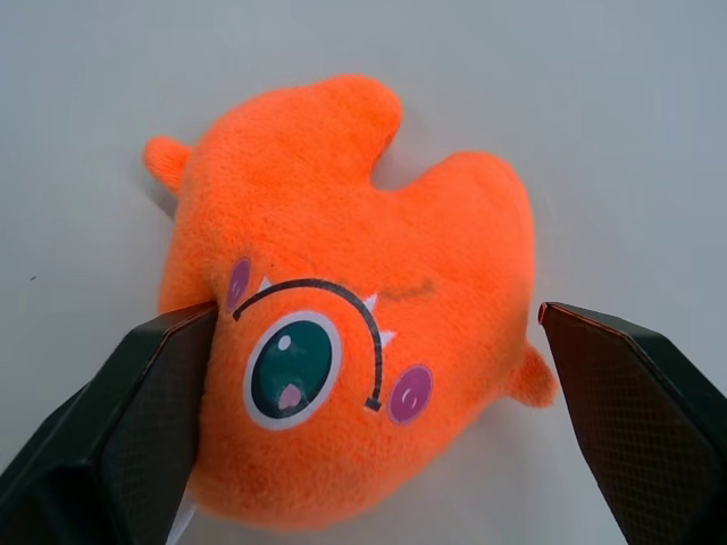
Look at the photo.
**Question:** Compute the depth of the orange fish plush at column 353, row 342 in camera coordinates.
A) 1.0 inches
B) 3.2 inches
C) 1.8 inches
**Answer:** B

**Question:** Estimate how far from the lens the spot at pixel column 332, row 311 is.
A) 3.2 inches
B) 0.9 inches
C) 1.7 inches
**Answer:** A

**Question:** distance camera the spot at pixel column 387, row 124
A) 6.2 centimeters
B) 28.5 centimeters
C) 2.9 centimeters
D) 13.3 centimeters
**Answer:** D

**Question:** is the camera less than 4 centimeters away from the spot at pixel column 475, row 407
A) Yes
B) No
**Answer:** B

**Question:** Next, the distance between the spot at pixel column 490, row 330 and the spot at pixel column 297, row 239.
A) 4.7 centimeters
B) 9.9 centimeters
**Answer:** A

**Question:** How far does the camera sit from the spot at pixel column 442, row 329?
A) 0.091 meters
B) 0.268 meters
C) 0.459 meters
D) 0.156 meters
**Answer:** A

